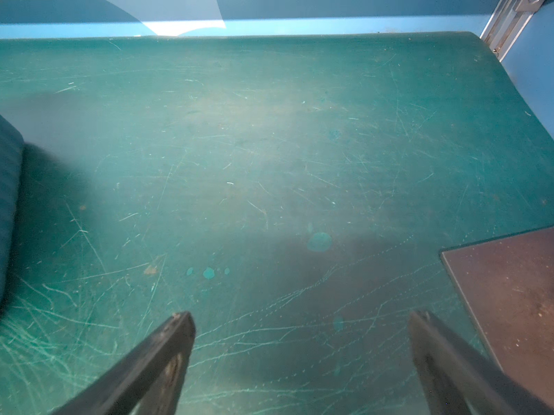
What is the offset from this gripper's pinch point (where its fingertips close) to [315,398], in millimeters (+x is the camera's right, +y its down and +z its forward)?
(11, 58, 46)

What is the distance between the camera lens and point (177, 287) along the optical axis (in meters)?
0.179

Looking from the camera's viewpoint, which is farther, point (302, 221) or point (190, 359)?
point (302, 221)

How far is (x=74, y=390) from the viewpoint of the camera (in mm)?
153

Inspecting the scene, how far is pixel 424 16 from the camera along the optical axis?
0.316 meters

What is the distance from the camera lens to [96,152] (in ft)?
0.835

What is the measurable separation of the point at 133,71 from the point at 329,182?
0.310m

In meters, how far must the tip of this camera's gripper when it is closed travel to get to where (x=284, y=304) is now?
0.076

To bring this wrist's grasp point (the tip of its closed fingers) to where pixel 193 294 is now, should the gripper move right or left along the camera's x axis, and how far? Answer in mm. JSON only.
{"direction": "left", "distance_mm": 73}

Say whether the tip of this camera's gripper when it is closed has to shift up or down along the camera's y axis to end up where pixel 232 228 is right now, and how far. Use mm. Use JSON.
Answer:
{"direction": "up", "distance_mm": 33}

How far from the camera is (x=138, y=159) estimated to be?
0.808 feet

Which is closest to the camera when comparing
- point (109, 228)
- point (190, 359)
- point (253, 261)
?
point (190, 359)

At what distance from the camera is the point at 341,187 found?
8.49 inches

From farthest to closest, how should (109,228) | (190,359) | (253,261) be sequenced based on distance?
(109,228) > (253,261) > (190,359)

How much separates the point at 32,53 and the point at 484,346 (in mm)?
629

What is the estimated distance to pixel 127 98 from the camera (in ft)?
0.982

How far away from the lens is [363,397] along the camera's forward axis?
138mm

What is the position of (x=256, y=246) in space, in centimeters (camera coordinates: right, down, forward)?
(-1.5, 2.9, 19.1)

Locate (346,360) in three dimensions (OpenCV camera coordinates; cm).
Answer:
(4.6, 9.2, 14.9)

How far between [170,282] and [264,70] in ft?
0.896

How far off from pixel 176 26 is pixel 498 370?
0.490 metres

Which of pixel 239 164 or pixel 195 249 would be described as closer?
pixel 195 249

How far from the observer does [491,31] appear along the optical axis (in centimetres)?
31.6

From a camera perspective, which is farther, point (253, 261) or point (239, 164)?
point (239, 164)

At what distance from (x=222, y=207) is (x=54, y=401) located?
15.0cm

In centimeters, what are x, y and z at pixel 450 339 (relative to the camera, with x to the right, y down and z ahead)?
(5.8, 4.1, 7.3)

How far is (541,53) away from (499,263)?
31.0 cm
